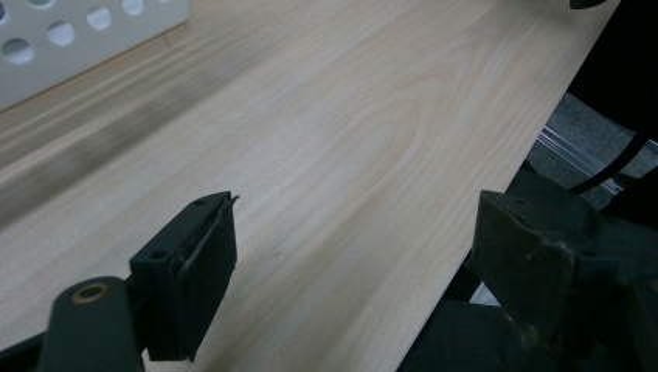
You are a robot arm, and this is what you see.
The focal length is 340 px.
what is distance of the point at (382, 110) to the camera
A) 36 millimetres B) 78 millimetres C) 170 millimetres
C

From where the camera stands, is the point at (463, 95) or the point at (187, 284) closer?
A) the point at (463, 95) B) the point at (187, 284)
B

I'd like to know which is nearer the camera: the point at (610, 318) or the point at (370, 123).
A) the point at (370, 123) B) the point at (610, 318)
B

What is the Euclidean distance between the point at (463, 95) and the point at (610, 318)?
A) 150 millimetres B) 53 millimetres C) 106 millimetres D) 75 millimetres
A

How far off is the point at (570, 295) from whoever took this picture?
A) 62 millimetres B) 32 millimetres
A

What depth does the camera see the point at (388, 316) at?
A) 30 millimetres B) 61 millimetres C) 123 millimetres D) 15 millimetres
C

